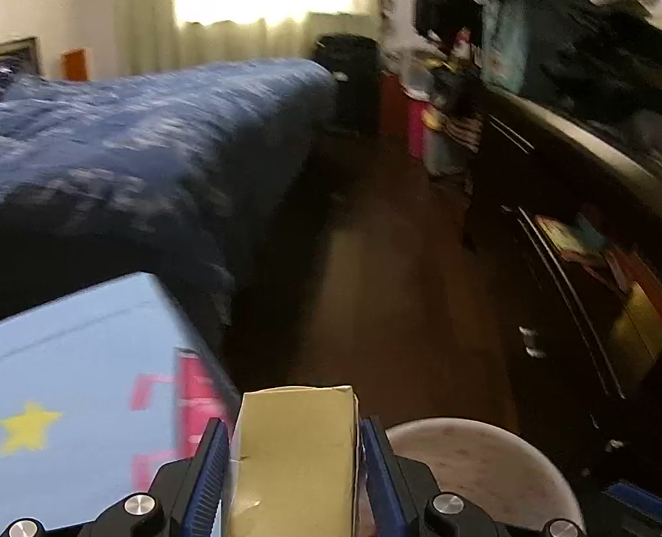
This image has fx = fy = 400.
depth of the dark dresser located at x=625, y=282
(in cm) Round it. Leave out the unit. 63
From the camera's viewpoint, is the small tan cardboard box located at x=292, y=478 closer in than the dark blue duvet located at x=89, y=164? Yes
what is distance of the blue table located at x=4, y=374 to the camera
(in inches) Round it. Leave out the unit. 9
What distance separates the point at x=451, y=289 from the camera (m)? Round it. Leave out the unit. 1.25
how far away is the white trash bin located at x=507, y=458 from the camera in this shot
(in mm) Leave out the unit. 305
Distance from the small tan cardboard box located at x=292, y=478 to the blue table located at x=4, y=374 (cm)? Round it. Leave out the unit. 28
